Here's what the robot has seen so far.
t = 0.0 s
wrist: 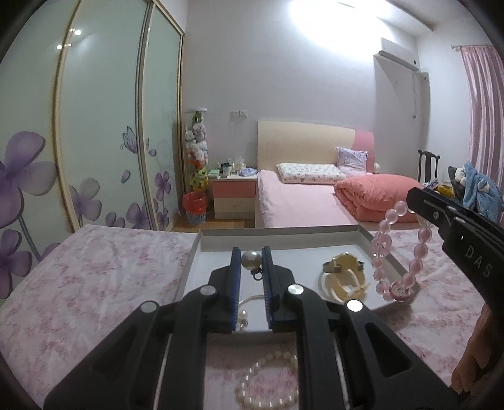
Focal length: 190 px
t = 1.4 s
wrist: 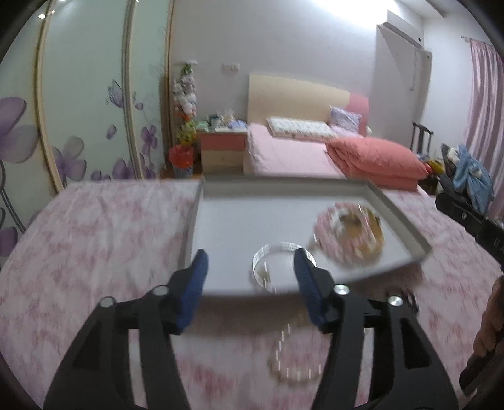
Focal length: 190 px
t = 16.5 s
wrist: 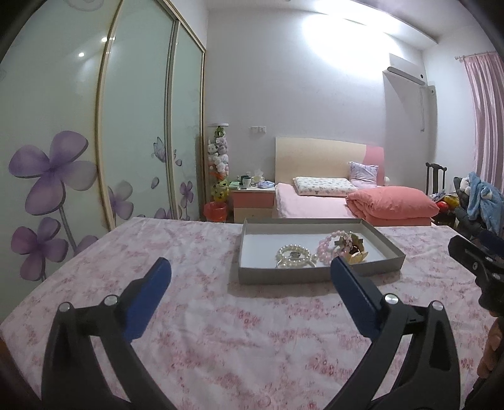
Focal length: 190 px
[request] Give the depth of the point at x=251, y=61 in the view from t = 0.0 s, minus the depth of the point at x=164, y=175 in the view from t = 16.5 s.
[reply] 0.300 m
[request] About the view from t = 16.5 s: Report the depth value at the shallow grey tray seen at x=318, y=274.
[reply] 0.283 m
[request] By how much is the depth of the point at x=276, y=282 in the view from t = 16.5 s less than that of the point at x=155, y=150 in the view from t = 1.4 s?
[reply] 1.339 m
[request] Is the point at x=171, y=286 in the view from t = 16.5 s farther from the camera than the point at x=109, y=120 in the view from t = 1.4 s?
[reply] nope
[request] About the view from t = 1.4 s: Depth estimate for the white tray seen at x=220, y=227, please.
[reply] 0.253 m
